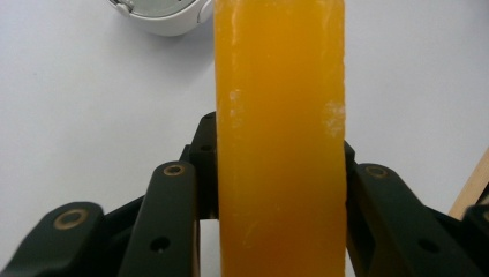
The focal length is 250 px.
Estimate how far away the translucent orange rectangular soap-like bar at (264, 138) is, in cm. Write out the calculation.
Physical size ≈ 3.6 cm
Edges: (218, 138), (342, 138)
Size in the image = 342 - 218 = 124 px
Depth = focal length · physical size / size in the image = 250 · 3.6 / 124 = 7.3 cm
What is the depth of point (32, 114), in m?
0.198
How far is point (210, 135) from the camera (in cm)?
9.7
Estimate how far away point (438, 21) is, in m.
0.240
